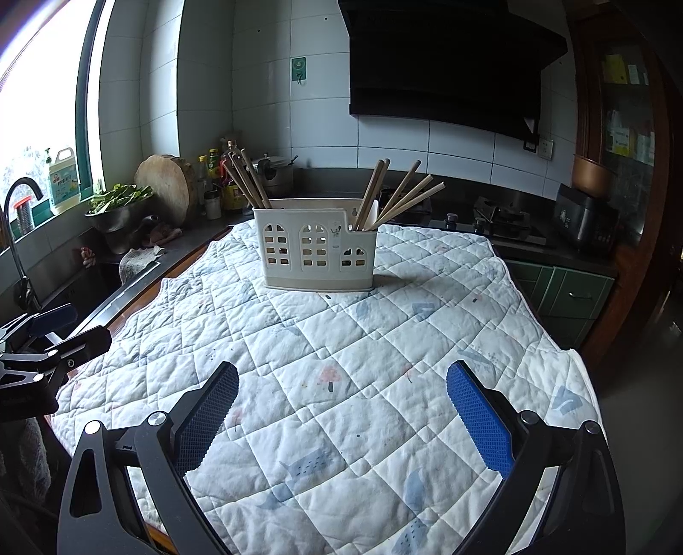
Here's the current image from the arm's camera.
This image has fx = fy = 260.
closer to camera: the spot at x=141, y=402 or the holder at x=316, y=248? The spot at x=141, y=402, by the look of it.
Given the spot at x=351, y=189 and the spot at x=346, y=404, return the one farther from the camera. The farther one is the spot at x=351, y=189.
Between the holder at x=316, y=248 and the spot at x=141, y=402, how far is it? Around 33.7 cm, point to point.
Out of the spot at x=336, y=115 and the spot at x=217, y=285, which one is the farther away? The spot at x=336, y=115 is the more distant one.
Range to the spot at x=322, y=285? Close to 43.8 cm.
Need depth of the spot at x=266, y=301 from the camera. Somewhere near 41.7 cm.
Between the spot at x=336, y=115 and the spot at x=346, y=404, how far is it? That's roughly 120.5 cm.
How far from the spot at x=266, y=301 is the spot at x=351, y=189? My estimate is 93.2 cm.
